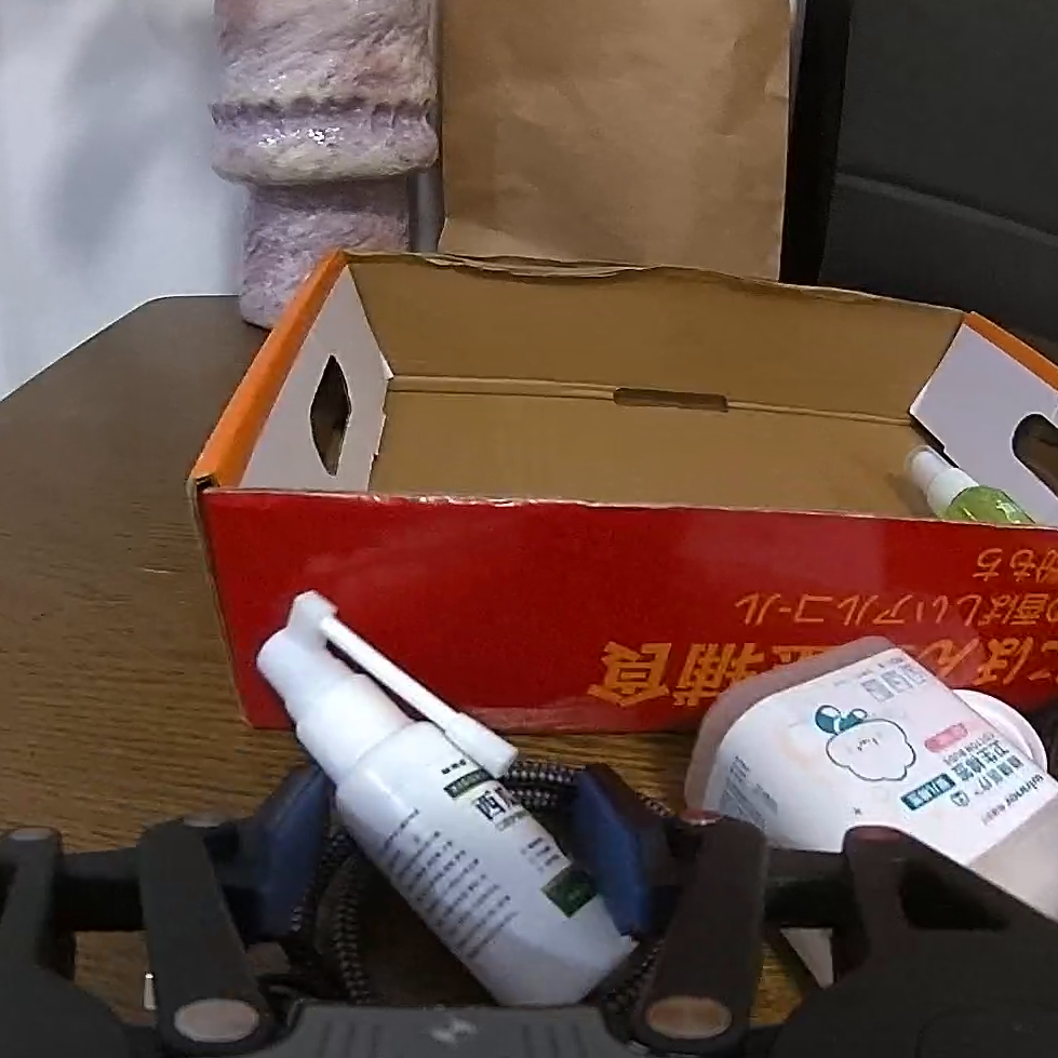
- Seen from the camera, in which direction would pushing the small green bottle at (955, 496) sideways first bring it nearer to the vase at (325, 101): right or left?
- left
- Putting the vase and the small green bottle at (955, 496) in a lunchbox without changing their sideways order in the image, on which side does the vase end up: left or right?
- left
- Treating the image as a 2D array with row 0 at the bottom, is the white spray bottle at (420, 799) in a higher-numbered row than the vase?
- no
